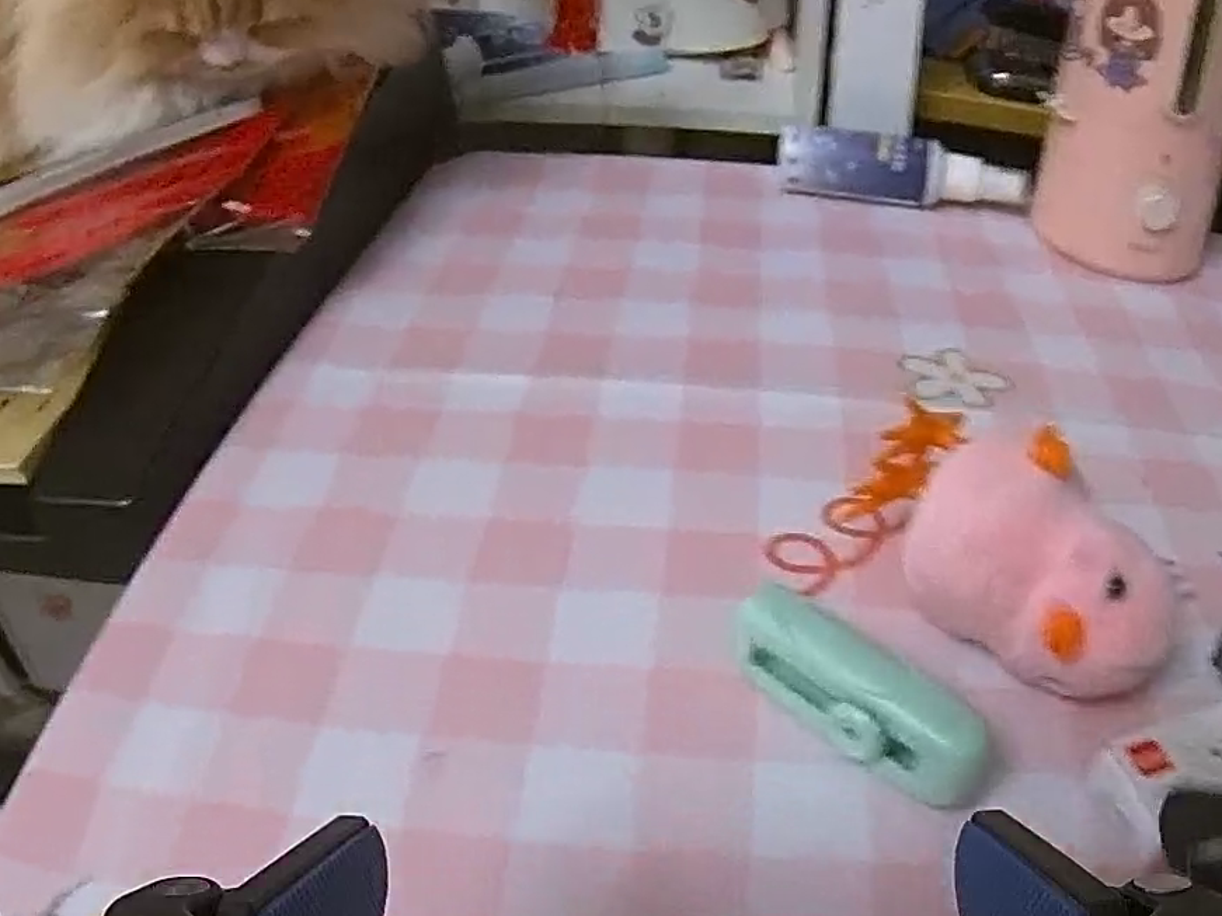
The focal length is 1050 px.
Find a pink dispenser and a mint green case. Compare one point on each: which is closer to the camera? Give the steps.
Pink dispenser: pixel (1149, 87), depth ≈ 38.2 cm
Mint green case: pixel (860, 711), depth ≈ 23.9 cm
Compare the depths: 23.9 < 38.2
Closer: mint green case
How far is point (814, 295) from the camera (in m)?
0.42
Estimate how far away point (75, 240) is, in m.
0.33
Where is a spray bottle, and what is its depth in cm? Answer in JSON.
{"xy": [897, 171], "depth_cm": 46.9}
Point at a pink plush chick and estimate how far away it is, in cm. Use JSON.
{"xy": [1043, 574], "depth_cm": 24.6}
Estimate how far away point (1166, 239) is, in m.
0.43
